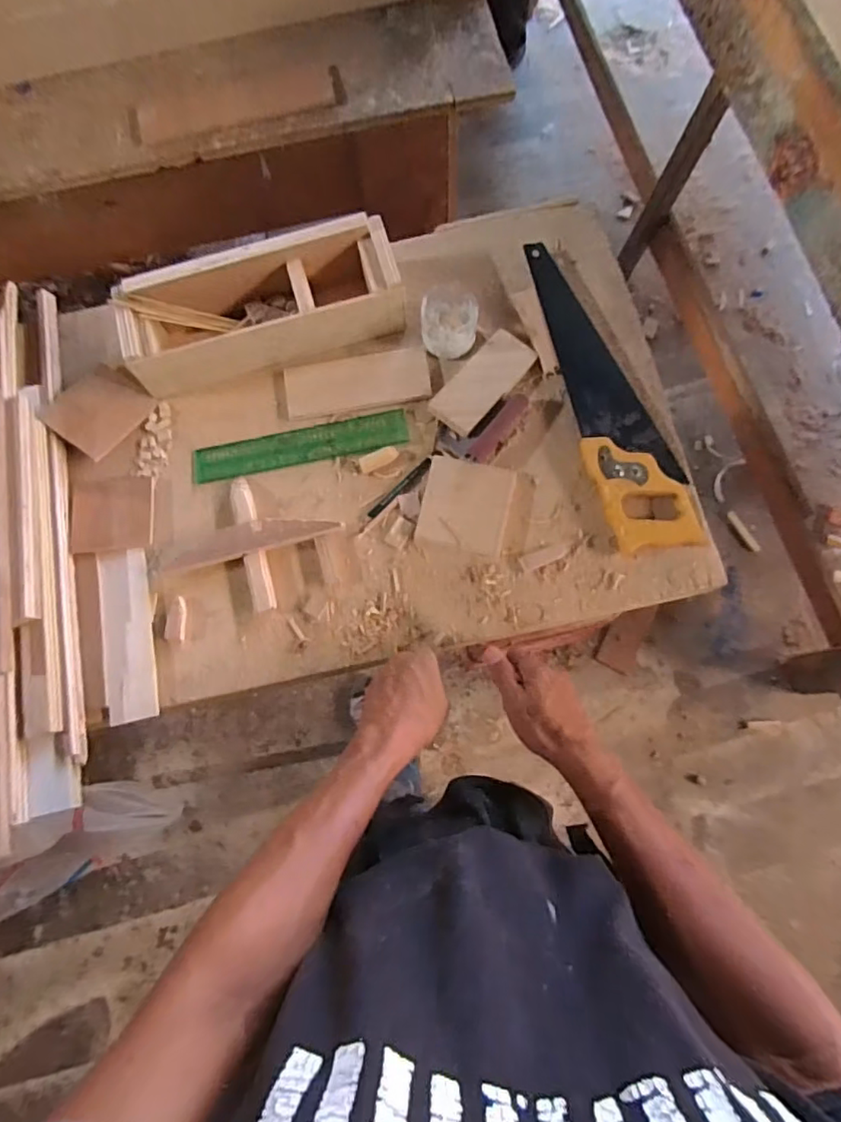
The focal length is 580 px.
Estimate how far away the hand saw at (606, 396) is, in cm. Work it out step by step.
Edge pixels: (541, 242), (661, 549)
Real size ≈ 38.7 cm
Size in pixels = √((661 - 541)² + (549 - 242)²) = 330 px
Distance from the camera = focal length · real size / size in pixels = 580 · 38.7 / 330 = 68.0 cm
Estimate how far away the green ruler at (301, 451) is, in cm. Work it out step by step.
Edge pixels: (192, 470), (409, 426)
Real size ≈ 25.9 cm
Size in pixels = √((409 - 192)² + (470 - 426)²) = 221 px
Distance from the camera = focal length · real size / size in pixels = 580 · 25.9 / 221 = 68.0 cm
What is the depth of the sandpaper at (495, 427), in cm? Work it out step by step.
Edge pixels: (527, 396), (471, 461)
Real size ≈ 9.8 cm
Size in pixels = √((527 - 471)² + (461 - 396)²) = 86 px
Distance from the camera = focal length · real size / size in pixels = 580 · 9.8 / 86 = 66.1 cm
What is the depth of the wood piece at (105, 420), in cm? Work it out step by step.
Edge pixels: (61, 440), (133, 377)
Real size ≈ 11.3 cm
Size in pixels = √((133 - 61)² + (440 - 377)²) = 96 px
Distance from the camera = focal length · real size / size in pixels = 580 · 11.3 / 96 = 68.3 cm
